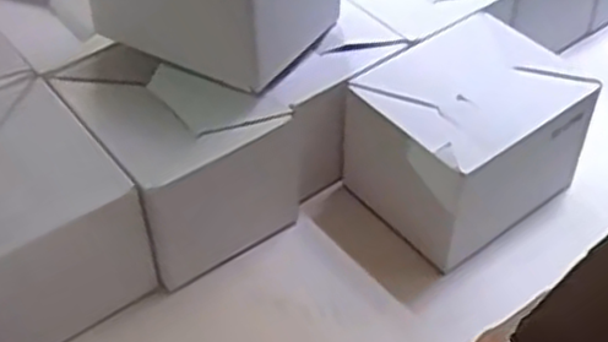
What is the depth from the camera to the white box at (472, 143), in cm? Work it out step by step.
Edge pixels: (363, 204), (562, 61)
Actual span across the line of sight ~ 14.4 cm
Span in the image = sqrt((562 - 363)**2 + (204 - 61)**2) = 245 px
Focal length ~ 860 px
Distance = focal length * actual span / span in the image = 860 * 14.4 / 245 = 50.5 cm
